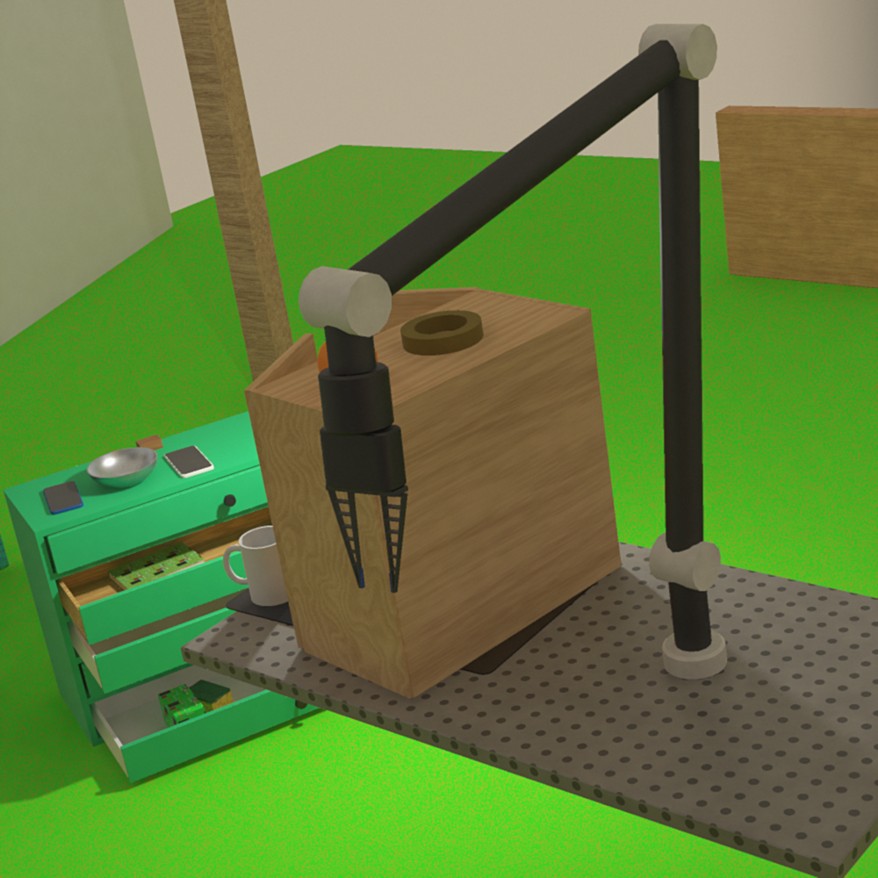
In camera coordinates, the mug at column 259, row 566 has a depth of 8.3 feet.
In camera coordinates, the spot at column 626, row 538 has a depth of 13.6 feet.
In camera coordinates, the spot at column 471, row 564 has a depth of 7.5 feet.
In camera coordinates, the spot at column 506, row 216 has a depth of 23.0 feet.
